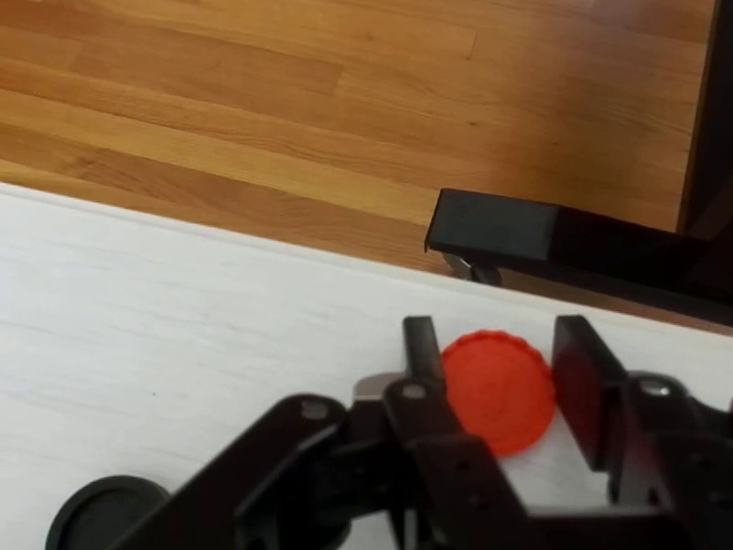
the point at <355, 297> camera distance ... 18 cm
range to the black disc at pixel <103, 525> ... 16 cm
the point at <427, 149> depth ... 95 cm
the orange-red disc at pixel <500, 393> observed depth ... 16 cm
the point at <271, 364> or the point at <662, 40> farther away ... The point at <662, 40>
